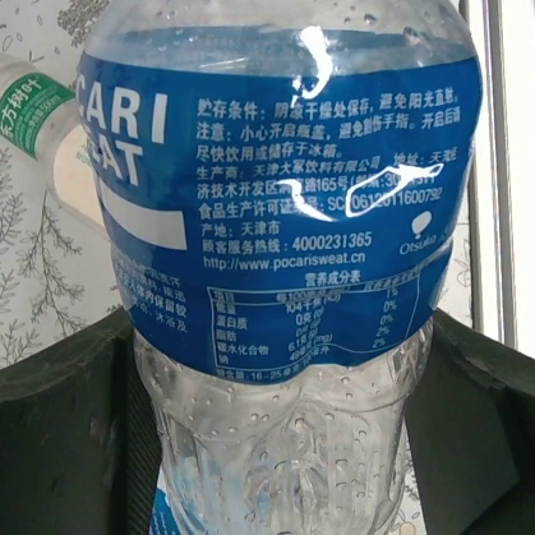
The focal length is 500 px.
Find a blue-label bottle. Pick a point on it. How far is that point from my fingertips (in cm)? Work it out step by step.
Where the fingertips would meet: at (284, 292), depth ≈ 14.9 cm
Blue-label bottle: at (285, 204), depth ≈ 6.5 cm
Forward = object depth - fingertip depth = 6.5 - 14.9 = -8.4 cm
Right of the fingertips ≈ -0.1 cm
Down from the fingertips ≈ -2.2 cm
Distance = sqrt(forward^2 + right^2 + down^2) = sqrt((-8.4)^2 + (-0.1)^2 + (-2.2)^2) = 8.7 cm
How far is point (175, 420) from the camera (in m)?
0.10
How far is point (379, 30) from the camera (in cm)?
6.8
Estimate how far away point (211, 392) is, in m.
0.09
